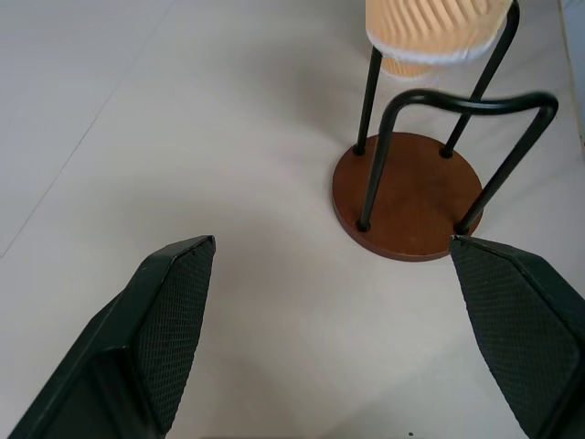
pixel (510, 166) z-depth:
17.3 centimetres
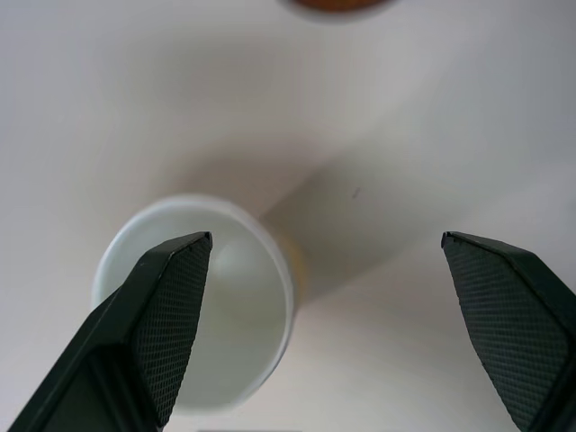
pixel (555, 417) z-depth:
6.3 centimetres
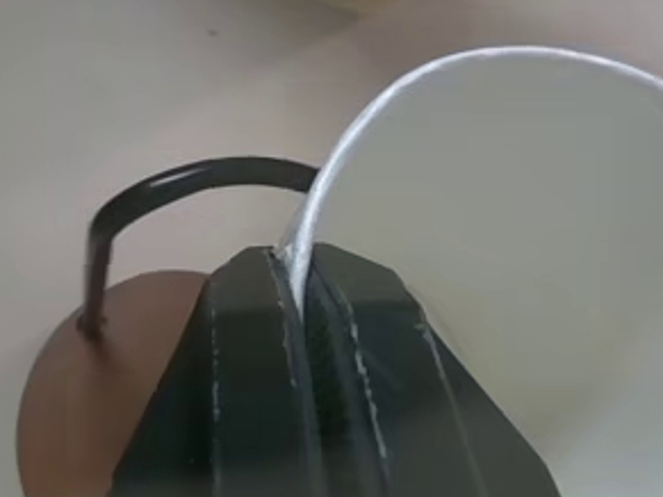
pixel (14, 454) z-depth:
26.9 centimetres
